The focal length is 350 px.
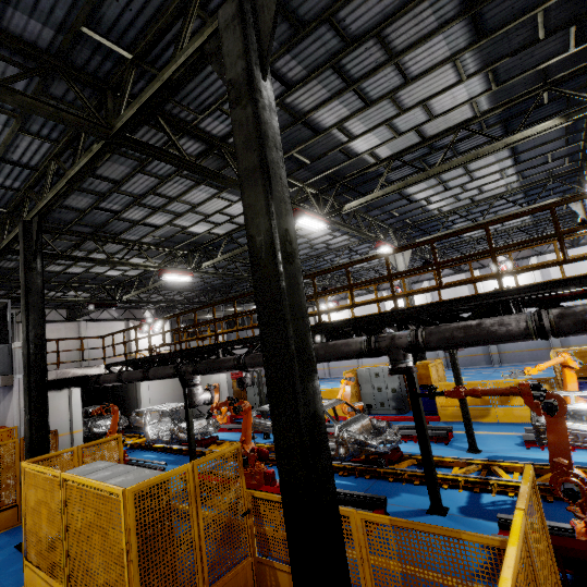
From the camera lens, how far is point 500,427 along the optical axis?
1253 cm

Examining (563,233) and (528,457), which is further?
(528,457)

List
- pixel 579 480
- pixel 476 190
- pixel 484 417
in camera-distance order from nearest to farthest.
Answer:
pixel 579 480
pixel 484 417
pixel 476 190

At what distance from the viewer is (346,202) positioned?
1416cm

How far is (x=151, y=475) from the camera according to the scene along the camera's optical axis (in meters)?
4.75

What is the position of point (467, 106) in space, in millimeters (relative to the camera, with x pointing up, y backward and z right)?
(4848, -9378, 4475)

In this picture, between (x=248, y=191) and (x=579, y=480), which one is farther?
(x=579, y=480)

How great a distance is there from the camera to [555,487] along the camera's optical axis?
5448 millimetres

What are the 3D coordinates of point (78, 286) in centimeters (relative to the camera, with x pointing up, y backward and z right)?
(39, -2024, -1299)

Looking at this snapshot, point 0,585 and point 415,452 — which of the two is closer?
point 0,585

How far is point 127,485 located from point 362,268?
994 inches

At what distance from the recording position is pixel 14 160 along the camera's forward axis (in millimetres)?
8241

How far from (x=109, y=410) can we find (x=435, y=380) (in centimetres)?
1346

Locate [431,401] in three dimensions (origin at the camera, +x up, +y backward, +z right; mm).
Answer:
(-4664, -15420, 5911)

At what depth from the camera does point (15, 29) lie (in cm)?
526

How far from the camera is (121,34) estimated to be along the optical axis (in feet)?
18.6

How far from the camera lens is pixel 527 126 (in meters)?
10.8

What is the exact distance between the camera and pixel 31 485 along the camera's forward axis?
6.09 meters

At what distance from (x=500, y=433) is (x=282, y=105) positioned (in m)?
12.0

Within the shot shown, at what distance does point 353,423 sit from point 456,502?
334 centimetres

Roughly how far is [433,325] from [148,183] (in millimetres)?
8832

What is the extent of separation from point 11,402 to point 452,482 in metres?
15.6

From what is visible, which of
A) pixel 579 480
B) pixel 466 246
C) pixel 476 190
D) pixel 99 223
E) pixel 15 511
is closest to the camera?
pixel 579 480
